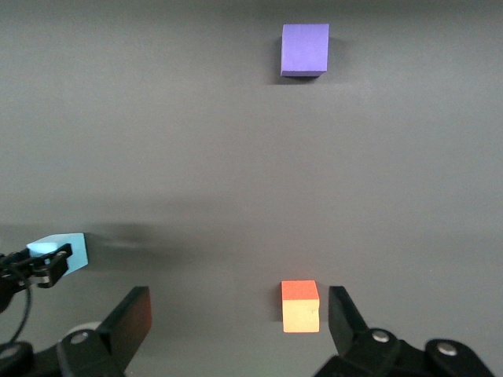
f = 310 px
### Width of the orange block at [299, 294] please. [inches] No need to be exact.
2 inches

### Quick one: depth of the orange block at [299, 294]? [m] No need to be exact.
0.52 metres

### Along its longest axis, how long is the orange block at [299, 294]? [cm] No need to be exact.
9 centimetres

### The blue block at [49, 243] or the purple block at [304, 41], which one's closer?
the purple block

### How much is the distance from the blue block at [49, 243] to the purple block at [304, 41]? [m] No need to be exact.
0.50 metres

